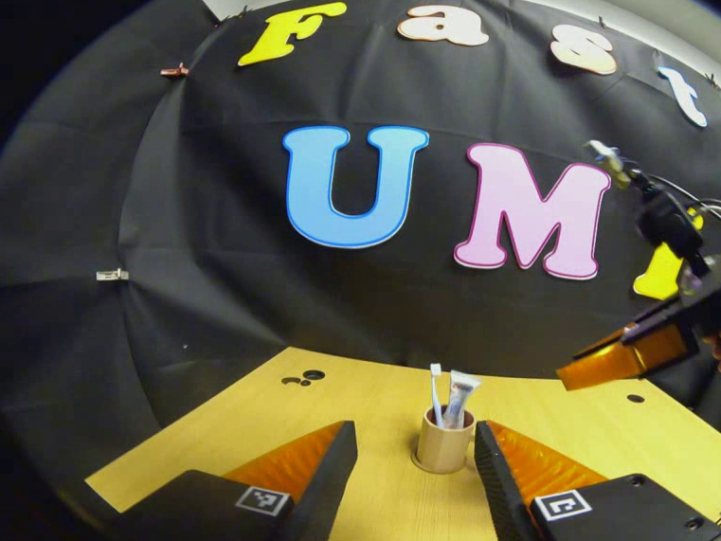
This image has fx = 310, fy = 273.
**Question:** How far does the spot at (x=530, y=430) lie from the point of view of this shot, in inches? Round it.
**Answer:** 18

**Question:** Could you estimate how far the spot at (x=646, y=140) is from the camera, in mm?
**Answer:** 443

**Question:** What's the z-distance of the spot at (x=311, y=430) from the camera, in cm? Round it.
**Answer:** 48

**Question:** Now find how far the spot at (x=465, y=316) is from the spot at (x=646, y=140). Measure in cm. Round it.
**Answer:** 74

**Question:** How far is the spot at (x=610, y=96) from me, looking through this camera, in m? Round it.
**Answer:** 0.45

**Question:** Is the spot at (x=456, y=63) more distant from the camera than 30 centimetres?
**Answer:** Yes

